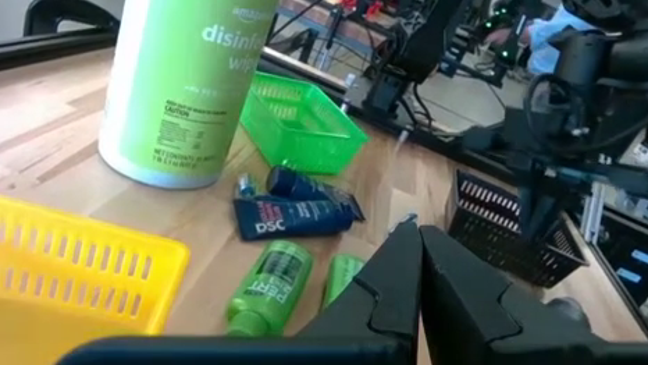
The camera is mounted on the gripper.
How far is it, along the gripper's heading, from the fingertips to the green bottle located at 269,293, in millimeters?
155 mm

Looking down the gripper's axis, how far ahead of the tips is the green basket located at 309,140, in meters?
0.374 m

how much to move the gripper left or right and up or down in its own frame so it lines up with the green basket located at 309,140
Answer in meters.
0.083 m left, then 0.076 m down

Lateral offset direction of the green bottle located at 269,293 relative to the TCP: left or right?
left

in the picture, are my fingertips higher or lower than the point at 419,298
higher

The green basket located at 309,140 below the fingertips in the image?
no

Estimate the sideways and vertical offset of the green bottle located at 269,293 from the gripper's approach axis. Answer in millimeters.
81 mm left, then 119 mm down

